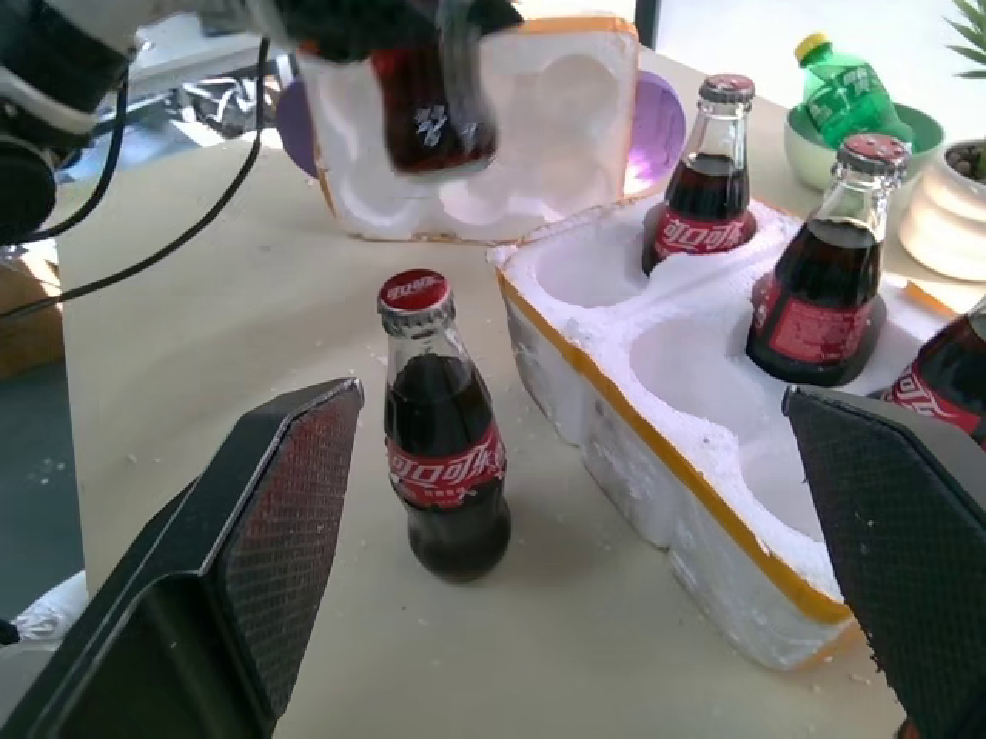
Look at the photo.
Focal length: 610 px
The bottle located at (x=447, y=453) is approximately 1.8 inches in width.
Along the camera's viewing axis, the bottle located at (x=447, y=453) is 10.1 inches out.
